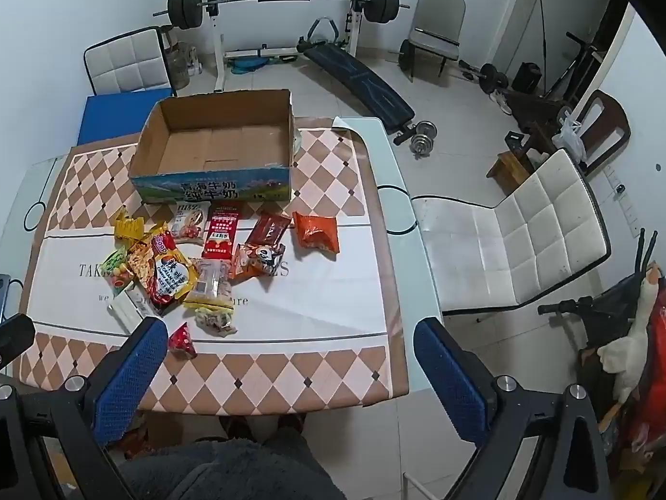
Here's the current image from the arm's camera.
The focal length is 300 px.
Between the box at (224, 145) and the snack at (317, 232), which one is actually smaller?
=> the snack
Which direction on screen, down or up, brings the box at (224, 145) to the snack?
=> down
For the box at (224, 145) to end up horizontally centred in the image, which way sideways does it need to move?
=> right
